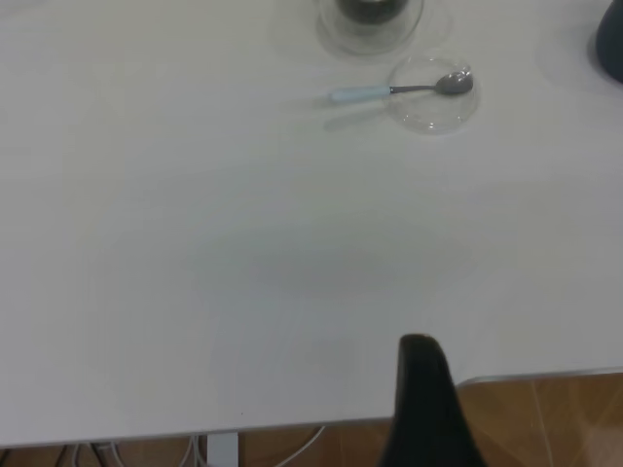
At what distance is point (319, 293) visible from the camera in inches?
19.49

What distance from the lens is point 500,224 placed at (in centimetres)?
51.6

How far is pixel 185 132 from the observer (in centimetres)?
56.5

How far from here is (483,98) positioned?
0.57m

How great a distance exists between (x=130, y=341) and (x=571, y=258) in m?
0.37

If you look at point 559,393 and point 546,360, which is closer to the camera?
point 546,360

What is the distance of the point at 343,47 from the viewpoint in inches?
23.70

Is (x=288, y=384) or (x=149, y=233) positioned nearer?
(x=288, y=384)

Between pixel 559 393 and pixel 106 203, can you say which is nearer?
pixel 106 203

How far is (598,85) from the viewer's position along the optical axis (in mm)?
572

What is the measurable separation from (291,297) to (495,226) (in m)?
0.19

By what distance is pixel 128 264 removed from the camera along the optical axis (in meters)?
0.51

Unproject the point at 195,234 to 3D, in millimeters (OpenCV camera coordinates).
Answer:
(-107, -5, 521)

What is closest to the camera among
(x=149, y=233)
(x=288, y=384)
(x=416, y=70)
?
(x=288, y=384)

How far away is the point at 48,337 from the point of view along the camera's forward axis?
0.49 m

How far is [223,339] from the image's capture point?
481 mm

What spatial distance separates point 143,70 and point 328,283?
0.29 metres

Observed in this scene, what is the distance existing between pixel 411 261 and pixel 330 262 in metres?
0.07

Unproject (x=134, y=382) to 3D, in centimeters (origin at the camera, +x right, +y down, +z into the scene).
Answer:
(-14.3, 11.2, 46.9)

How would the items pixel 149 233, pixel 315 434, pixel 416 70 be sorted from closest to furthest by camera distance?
pixel 149 233, pixel 416 70, pixel 315 434

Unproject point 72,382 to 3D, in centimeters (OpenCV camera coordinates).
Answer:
(-19.2, 11.2, 47.0)

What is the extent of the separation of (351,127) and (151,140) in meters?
0.19

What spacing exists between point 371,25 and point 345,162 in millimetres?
146
